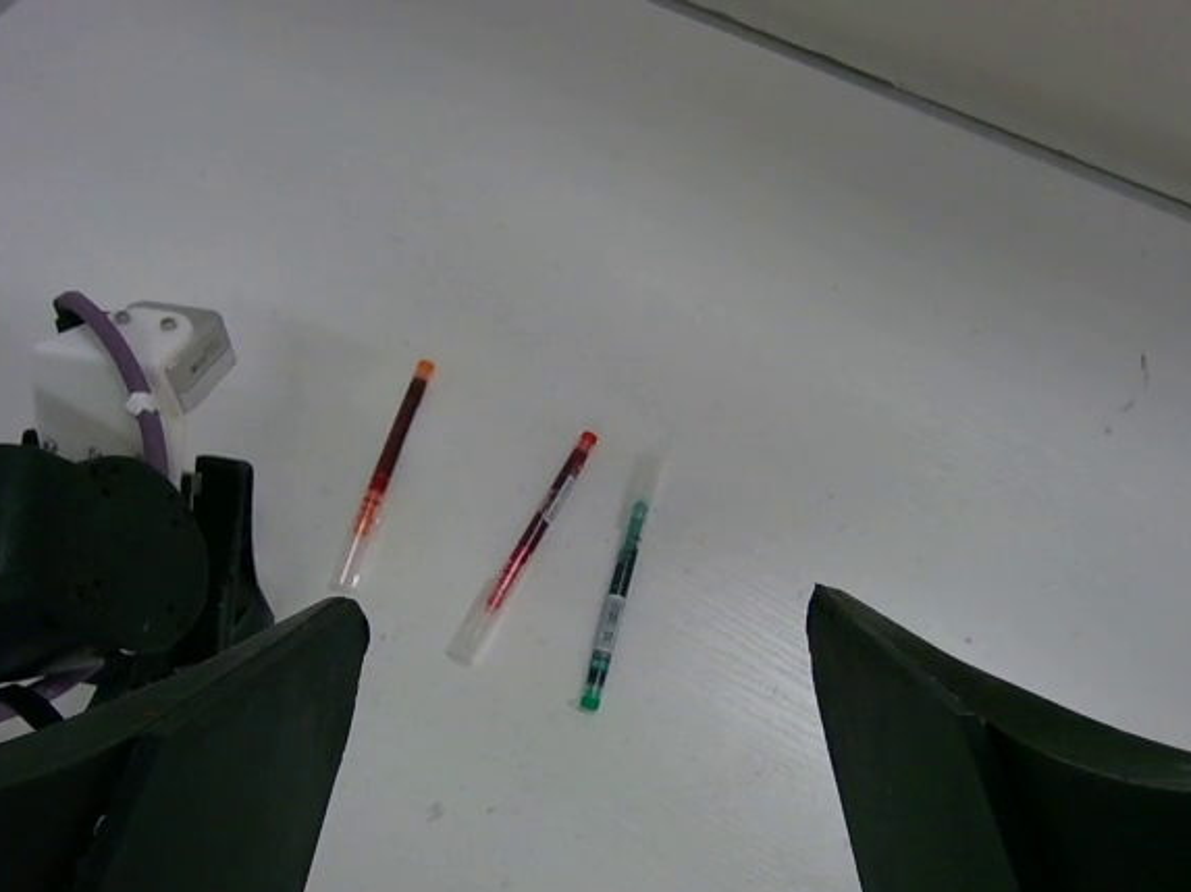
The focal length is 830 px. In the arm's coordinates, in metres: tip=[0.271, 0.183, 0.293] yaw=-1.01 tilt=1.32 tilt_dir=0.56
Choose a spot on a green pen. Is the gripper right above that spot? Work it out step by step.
Green pen: pixel (643, 489)
Where the gripper would land: (619, 791)
Error right in the picture ≈ 0.016 m
Error up in the picture ≈ 0.157 m
Picture right, in the arm's axes = (cos(yaw), sin(yaw)) = (cos(-1.01), sin(-1.01)) = (0.532, -0.847)
Picture up, in the arm's axes = (-sin(yaw), cos(yaw)) = (0.847, 0.532)
Move = error right × picture right + error up × picture up = 0.016 × (0.532, -0.847) + 0.157 × (0.847, 0.532) = (0.141, 0.070) m
New position = tip + move = (0.271, 0.183) + (0.141, 0.070) = (0.412, 0.253) m
Length of the move = √(0.141² + 0.070²) = 0.157 m
Lined up (within 0.02 m)? 0.157 ≥ 0.02, so no
